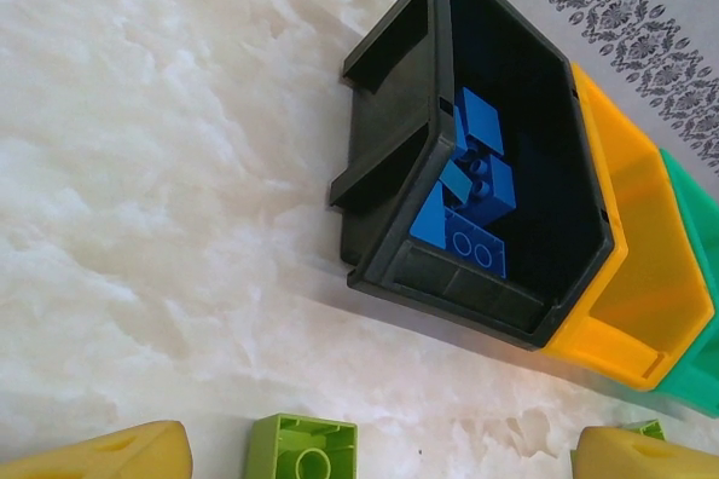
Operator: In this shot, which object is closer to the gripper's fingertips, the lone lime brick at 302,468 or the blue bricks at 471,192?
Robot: lone lime brick
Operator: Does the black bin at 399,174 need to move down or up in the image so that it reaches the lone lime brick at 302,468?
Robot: down
